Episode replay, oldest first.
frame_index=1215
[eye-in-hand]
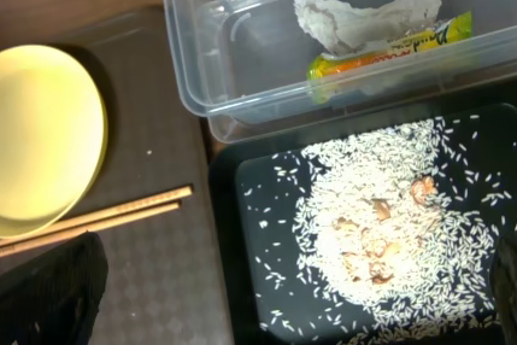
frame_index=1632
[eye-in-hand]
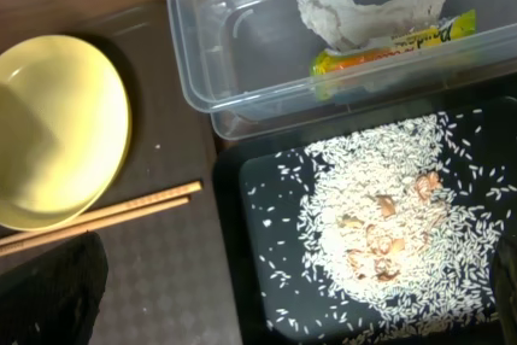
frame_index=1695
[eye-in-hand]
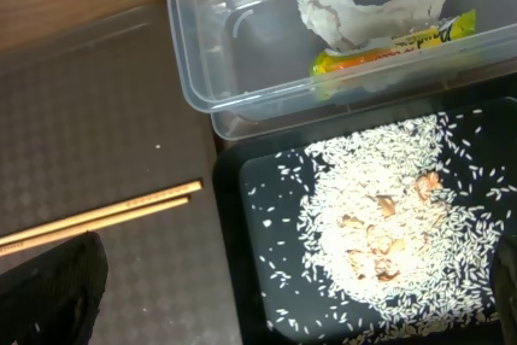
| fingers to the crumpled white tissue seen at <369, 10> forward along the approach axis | 27 cm |
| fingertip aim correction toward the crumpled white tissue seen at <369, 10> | 6 cm to the right; 2 cm up |
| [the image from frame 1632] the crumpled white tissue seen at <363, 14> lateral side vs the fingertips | Right |
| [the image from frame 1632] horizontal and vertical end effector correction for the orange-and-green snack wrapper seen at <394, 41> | 8 cm to the right; 0 cm up |
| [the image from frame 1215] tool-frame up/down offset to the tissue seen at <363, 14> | 2 cm up |
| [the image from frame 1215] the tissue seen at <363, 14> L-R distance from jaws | 6 cm to the right |
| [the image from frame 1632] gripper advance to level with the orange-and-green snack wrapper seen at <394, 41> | 24 cm |
